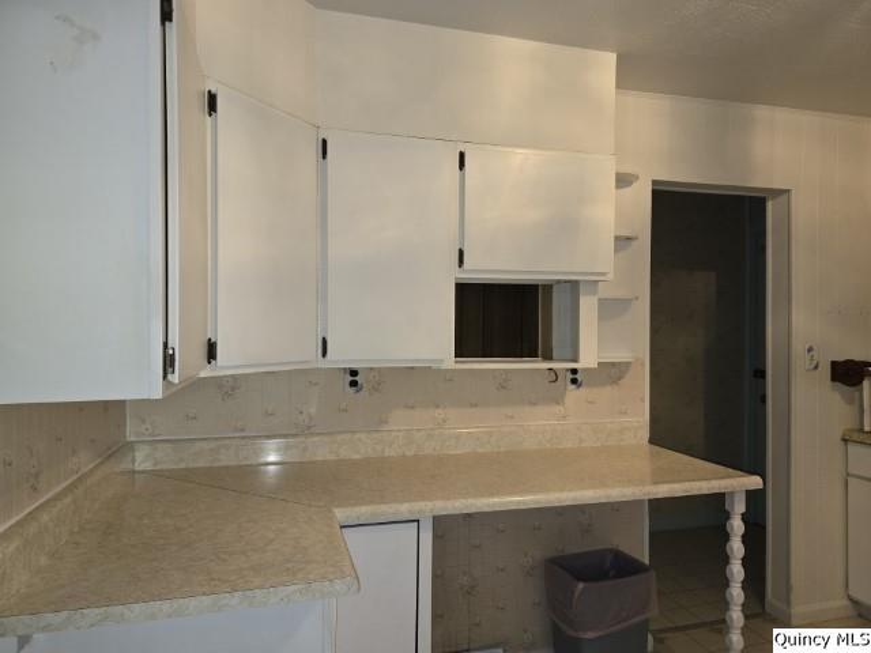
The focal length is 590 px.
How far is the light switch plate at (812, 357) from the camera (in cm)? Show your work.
Opposite edges: (811, 344), (811, 371)
True size ≈ 13.2 cm
Apparent size = 371 - 344 = 27 px
Distance from the camera = focal length × true size / apparent size = 590 × 13.2 / 27 = 288.4 cm
